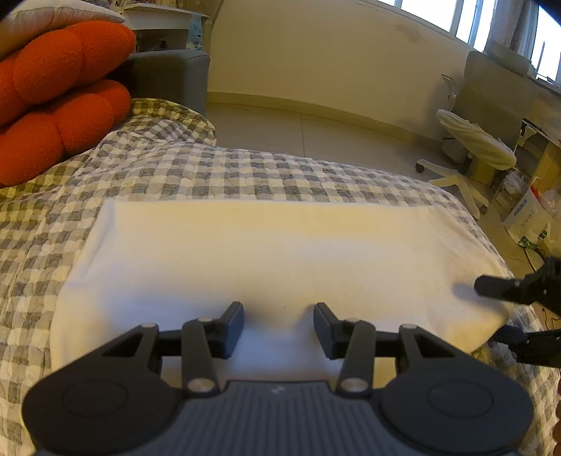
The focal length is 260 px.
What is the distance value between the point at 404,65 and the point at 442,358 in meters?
2.31

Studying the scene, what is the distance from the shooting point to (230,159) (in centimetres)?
34.4

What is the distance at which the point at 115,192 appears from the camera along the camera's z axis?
0.808ft

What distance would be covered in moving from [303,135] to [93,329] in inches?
66.38

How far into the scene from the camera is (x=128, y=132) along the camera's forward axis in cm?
36.5

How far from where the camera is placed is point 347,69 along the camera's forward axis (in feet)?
5.43

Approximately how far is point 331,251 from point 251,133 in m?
1.48

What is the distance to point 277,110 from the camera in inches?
74.40

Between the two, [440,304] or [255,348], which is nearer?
[255,348]

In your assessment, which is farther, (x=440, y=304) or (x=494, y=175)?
(x=494, y=175)

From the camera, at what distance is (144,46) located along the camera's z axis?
115.6cm

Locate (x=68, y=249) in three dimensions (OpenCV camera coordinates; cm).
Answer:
(-19.4, 0.2, 18.7)

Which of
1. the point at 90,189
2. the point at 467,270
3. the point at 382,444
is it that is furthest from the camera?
the point at 90,189

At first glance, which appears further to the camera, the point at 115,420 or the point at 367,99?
the point at 367,99

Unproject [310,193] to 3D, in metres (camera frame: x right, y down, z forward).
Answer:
(0.039, -0.064, 0.307)

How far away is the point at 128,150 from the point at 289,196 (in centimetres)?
27.1

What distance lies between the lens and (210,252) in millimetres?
191

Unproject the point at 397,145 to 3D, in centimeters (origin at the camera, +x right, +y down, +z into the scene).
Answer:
(94.6, -79.7, 180.2)

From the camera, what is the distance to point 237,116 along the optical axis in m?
1.70

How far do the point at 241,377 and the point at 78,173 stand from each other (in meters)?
0.33

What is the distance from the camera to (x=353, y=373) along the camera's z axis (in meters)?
0.07

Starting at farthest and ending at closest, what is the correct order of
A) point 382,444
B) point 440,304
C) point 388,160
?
point 388,160, point 440,304, point 382,444

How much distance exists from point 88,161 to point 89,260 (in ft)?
0.79
